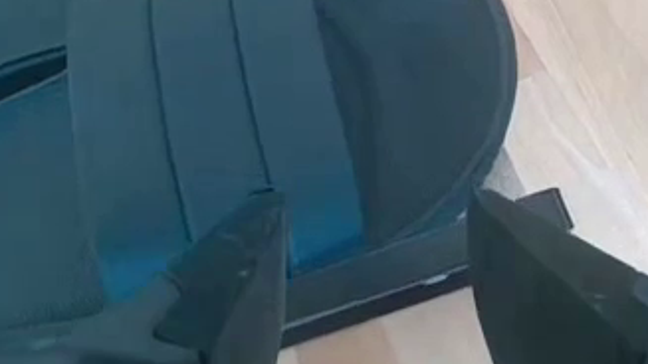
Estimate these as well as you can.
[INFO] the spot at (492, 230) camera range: 9.5 cm
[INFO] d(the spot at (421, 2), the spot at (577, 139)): 19.3 cm
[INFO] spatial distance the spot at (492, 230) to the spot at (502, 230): 0.4 cm
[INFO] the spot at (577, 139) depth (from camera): 34.6 cm
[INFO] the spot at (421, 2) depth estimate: 18.9 cm
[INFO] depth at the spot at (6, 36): 22.5 cm
